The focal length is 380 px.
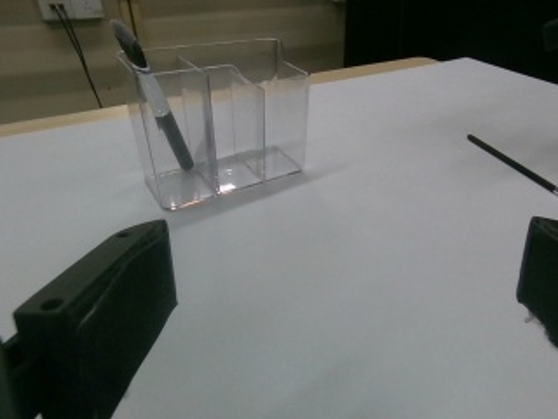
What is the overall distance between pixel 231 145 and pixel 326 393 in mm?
181

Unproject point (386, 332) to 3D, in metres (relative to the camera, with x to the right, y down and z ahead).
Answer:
(0.059, 0.067, 0.202)

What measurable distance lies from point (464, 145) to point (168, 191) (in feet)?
0.988

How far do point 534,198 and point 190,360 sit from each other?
11.85 inches

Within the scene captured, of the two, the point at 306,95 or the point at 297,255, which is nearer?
the point at 297,255

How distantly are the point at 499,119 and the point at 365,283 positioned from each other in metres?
0.344

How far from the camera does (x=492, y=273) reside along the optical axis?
0.776ft

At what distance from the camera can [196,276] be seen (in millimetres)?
236

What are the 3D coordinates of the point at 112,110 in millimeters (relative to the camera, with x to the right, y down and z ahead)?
(-214, -128, 504)

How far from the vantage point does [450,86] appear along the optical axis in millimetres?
542

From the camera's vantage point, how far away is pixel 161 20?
1.415 meters

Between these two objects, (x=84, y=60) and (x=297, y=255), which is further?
(x=84, y=60)

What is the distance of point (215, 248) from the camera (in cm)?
25.6

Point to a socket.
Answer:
(70, 9)

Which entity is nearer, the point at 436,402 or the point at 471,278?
the point at 436,402

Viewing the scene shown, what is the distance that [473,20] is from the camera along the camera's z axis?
116.0cm

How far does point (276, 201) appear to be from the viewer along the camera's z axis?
11.84 inches

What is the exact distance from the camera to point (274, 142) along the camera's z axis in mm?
303
